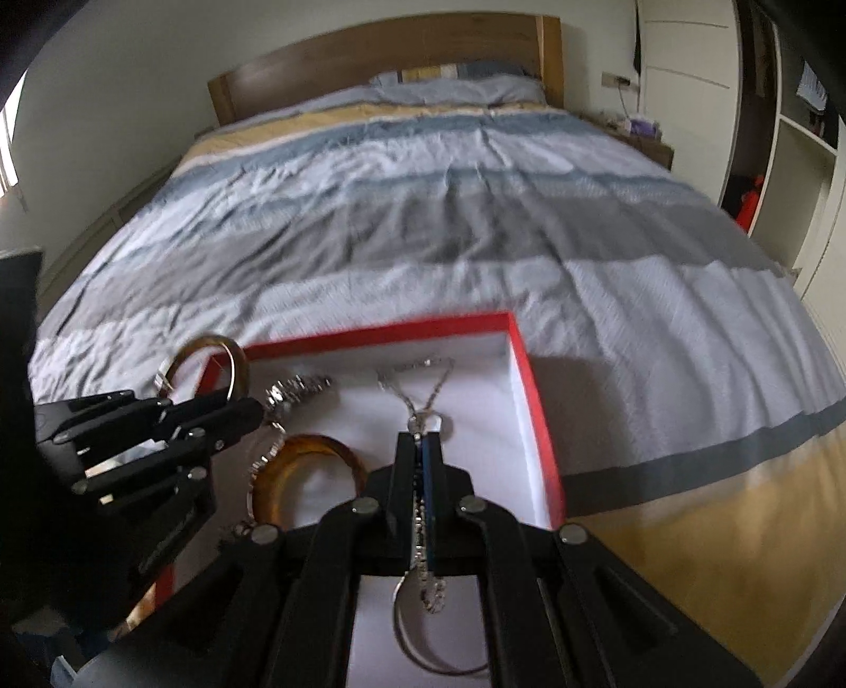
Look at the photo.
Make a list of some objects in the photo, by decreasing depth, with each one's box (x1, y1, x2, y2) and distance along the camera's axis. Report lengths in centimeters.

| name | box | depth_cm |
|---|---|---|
| wooden nightstand | [578, 114, 674, 170] | 97.2 |
| white box with red rim | [157, 312, 564, 688] | 17.6 |
| amber bangle | [248, 434, 367, 529] | 16.1 |

